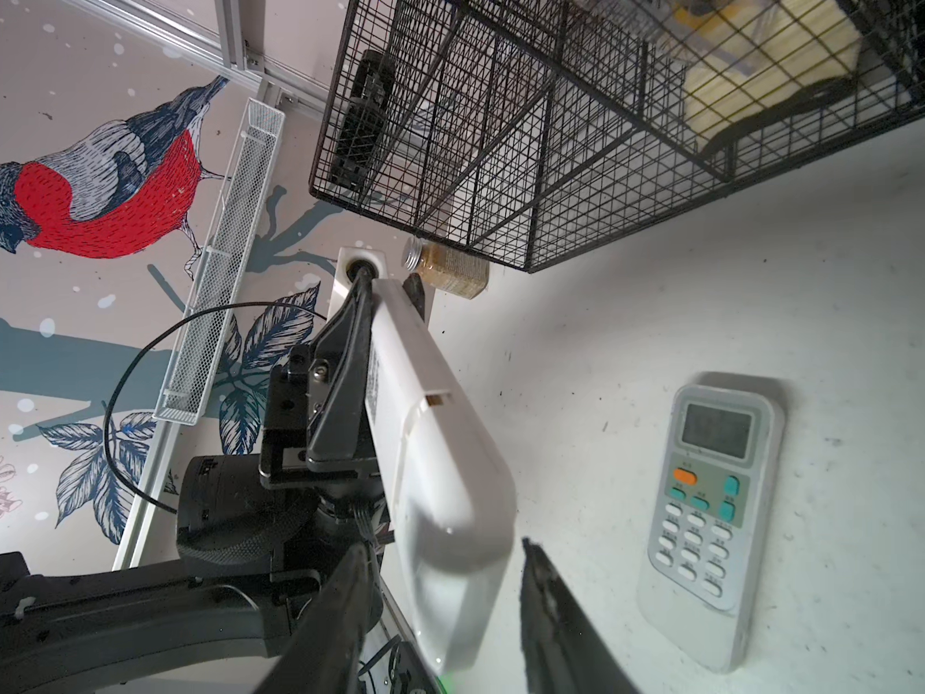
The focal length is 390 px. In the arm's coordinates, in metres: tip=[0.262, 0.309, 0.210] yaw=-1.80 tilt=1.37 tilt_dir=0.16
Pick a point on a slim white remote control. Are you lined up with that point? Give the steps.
Slim white remote control: at (699, 576)
Where the gripper would land if it went straight down: (843, 606)
Gap right in the picture: about -0.050 m
Gap up in the picture: about 0.017 m
Picture right, in the arm's axes = (cos(yaw), sin(yaw)) = (cos(-1.80), sin(-1.80)) = (-0.227, -0.974)
Picture up, in the arm's axes = (-sin(yaw), cos(yaw)) = (0.974, -0.227)
Move = gap right * picture right + gap up * picture up = -0.050 * (-0.227, -0.974) + 0.017 * (0.974, -0.227) = (0.028, 0.045) m
New position = tip + move = (0.262, 0.309) + (0.028, 0.045) = (0.290, 0.354) m
Length of the move = sqrt(0.028^2 + 0.045^2) = 0.053 m
Lined up (within 0.02 m)? 0.053 >= 0.02, so no
